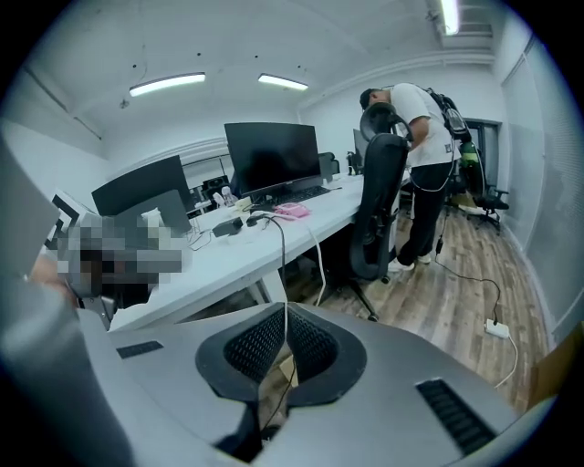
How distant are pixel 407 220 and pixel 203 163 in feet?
14.185

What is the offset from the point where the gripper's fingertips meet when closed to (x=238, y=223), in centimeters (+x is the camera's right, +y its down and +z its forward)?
(-15.3, -8.2, 31.2)

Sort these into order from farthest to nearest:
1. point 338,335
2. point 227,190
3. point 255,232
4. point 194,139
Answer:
point 194,139, point 227,190, point 255,232, point 338,335

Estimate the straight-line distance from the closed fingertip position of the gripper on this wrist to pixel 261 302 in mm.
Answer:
1057

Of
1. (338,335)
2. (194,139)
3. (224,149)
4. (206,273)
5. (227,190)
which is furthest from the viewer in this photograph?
(224,149)

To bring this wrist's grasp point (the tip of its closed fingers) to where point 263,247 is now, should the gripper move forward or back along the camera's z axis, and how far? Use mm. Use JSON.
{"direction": "forward", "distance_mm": 254}

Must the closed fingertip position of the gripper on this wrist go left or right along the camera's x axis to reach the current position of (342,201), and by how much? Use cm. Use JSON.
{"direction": "right", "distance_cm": 25.9}

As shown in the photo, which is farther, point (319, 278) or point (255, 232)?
point (319, 278)

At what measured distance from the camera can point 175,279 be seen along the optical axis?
28.8cm

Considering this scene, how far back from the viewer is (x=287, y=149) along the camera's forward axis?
745mm

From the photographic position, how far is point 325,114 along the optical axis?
112.71 inches

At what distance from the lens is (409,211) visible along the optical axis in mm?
2084

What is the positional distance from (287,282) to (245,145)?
1.142 meters

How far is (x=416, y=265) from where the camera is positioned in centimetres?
101.1

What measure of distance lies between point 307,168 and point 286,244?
27.69 inches

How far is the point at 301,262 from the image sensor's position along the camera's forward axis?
58.77 inches

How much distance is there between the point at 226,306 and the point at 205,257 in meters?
0.968

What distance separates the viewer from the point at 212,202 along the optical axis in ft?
8.850

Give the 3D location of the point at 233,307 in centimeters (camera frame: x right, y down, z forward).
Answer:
(-49.2, 66.1, 106.5)

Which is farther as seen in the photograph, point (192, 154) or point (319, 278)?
point (192, 154)

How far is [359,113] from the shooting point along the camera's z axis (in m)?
2.351

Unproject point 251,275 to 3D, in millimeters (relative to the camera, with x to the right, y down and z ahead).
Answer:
(-95, 110, 329)

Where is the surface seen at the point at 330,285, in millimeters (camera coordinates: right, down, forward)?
(353, 464, 1114)

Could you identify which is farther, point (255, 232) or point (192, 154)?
point (192, 154)

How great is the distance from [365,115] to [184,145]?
329.7 centimetres

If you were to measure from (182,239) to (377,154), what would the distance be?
0.898m

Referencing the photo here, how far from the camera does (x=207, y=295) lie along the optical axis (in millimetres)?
263
